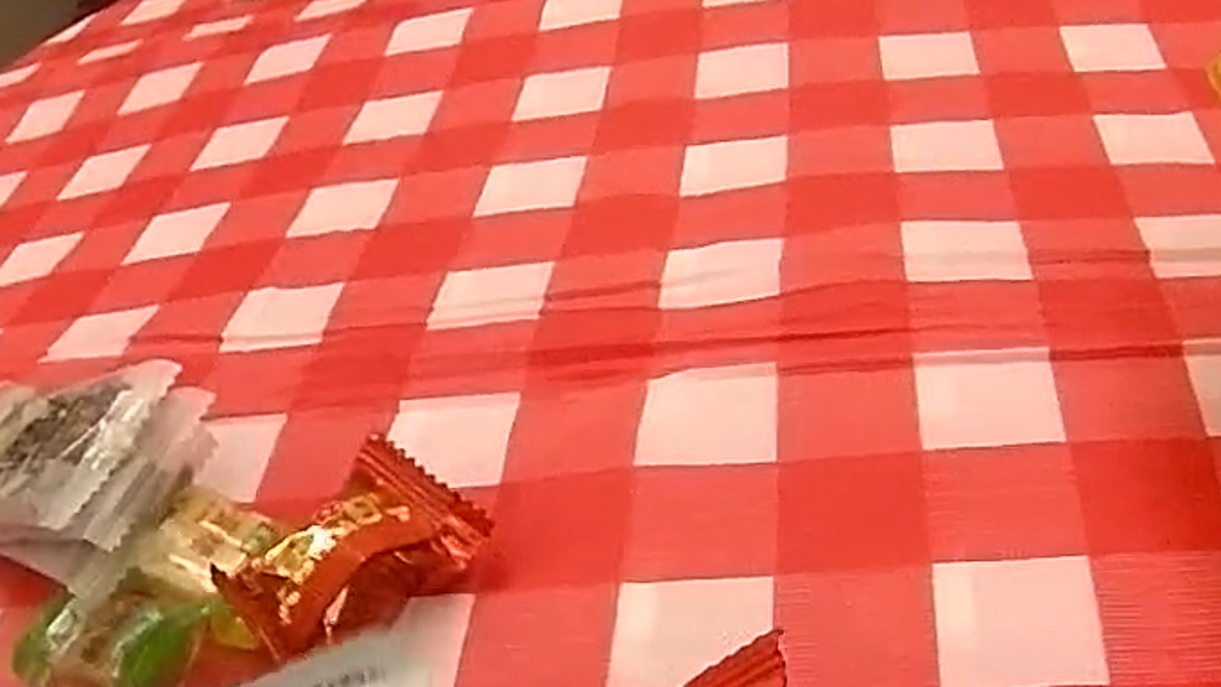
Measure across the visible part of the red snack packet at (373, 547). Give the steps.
Actual size ≈ 4.4 cm
Opposite edges: (266, 647), (444, 483)
Size in pixels = √((444 - 266)² + (647 - 483)²) = 242 px
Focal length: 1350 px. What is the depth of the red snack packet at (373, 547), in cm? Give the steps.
Distance from the camera = focal length · actual size / size in pixels = 1350 · 4.4 / 242 = 24.5 cm
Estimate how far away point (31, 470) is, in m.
0.25
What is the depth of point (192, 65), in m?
0.47
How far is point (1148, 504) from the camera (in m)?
0.23
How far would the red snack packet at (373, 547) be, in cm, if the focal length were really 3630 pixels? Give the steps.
Distance from the camera = focal length · actual size / size in pixels = 3630 · 4.4 / 242 = 66.0 cm
